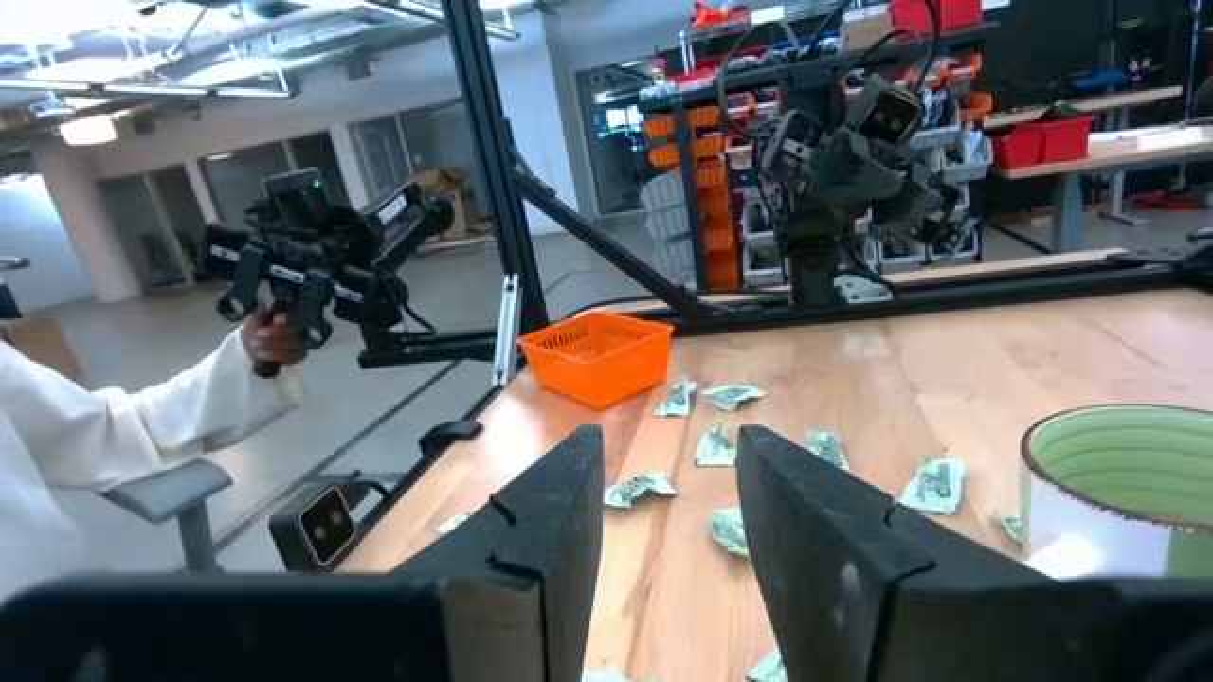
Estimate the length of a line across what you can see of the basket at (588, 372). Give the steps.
True size ≈ 15.6 cm
Edge pixels: (539, 380), (672, 333)
Apparent size = √((672 - 539)² + (380 - 333)²) = 141 px
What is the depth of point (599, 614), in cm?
34.0
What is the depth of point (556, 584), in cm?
6.2
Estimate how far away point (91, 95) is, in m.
4.47
